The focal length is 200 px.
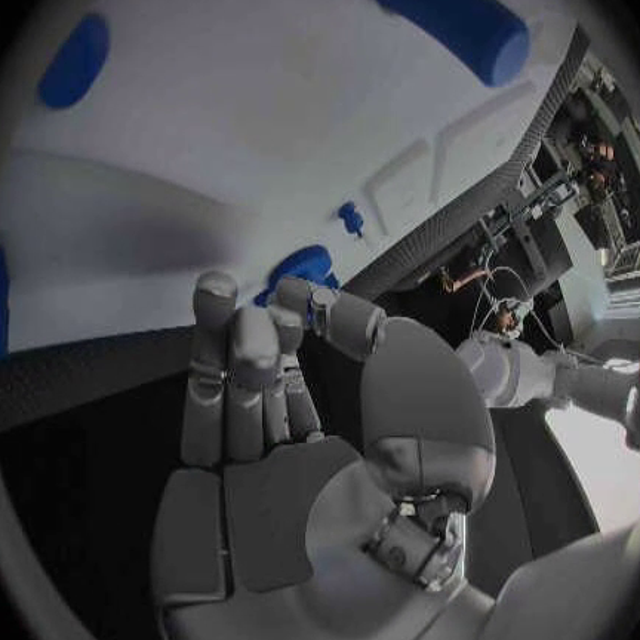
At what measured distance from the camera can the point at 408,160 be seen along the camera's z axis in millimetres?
111

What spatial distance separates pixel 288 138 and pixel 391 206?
120mm

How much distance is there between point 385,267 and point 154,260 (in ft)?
1.234

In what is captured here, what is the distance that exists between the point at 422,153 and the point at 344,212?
0.216 ft

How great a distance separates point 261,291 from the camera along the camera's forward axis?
0.179 meters

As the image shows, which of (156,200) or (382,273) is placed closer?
(156,200)

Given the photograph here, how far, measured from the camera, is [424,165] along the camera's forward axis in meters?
0.120

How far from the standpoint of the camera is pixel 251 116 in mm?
50

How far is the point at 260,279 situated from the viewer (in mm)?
161

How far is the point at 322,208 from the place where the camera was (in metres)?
0.125

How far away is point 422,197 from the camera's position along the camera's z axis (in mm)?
172

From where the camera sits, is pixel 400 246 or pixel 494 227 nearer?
pixel 400 246

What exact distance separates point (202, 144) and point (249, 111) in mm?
17

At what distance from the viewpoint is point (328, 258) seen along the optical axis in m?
0.169

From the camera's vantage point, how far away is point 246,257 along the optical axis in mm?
126

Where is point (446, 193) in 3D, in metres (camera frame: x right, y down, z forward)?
(0.152, -0.124, 0.195)

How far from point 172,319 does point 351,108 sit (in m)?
0.159

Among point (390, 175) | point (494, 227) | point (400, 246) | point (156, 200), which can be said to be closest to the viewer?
point (156, 200)

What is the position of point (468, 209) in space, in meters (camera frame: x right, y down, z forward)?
(0.305, -0.184, 0.320)

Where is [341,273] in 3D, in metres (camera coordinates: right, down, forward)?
(0.029, -0.050, 0.263)

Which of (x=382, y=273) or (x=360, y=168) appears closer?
(x=360, y=168)

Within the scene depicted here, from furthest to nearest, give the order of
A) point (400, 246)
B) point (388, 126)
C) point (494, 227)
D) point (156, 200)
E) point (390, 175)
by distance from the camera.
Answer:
point (494, 227) > point (400, 246) > point (390, 175) > point (388, 126) > point (156, 200)

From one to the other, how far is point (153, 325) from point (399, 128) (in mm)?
192
